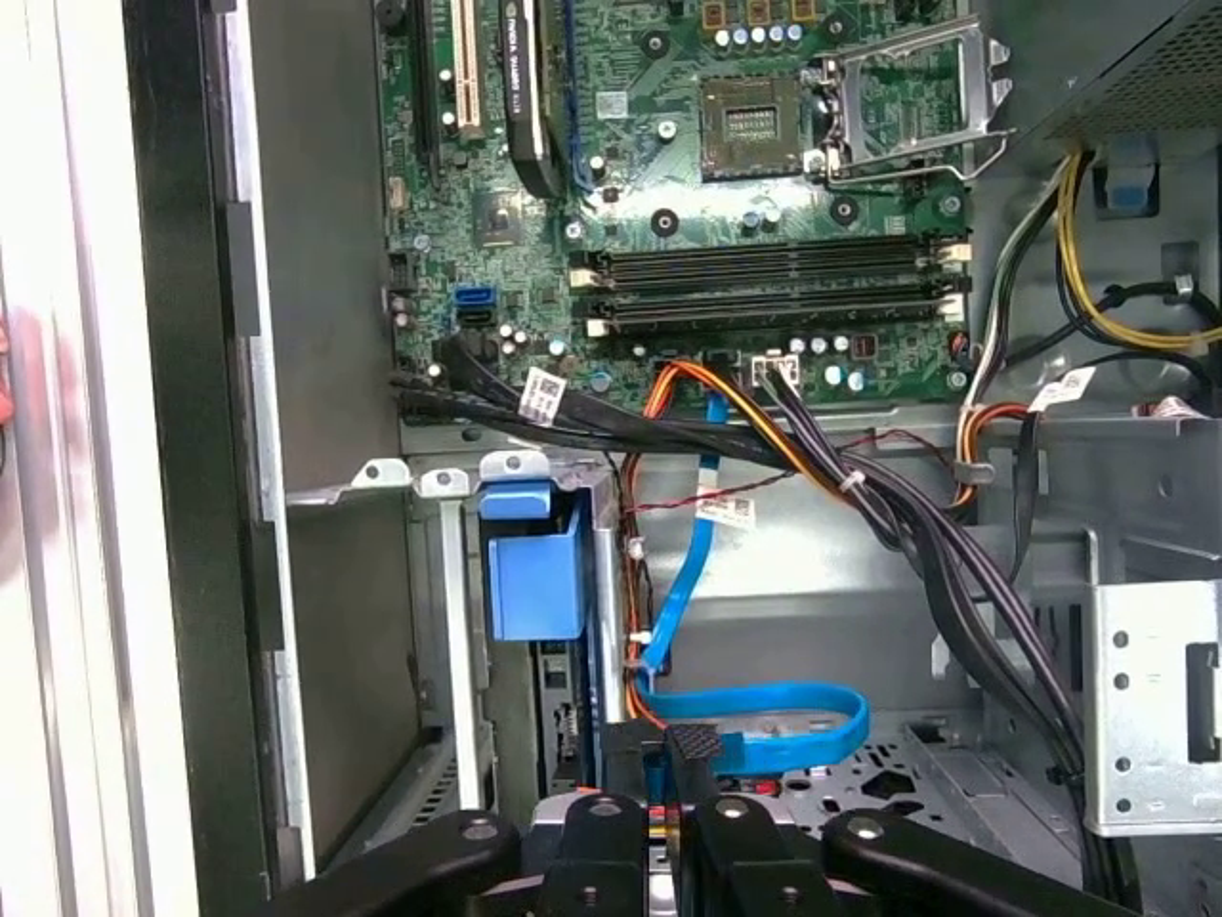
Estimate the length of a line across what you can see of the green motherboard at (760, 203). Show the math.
Physical size: about 24.6 cm
Opposite edges: (386, 203), (969, 203)
Size in pixels = 969 - 386 = 583 px
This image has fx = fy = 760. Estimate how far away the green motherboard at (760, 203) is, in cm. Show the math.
Distance from the camera = focal length * physical size / size in pixels = 760 * 24.6 / 583 = 32.1 cm
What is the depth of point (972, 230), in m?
0.322
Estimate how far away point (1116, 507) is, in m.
0.220
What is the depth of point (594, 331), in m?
0.304
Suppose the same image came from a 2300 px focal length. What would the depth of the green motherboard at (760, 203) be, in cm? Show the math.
Distance from the camera = focal length * physical size / size in pixels = 2300 * 24.6 / 583 = 97.0 cm
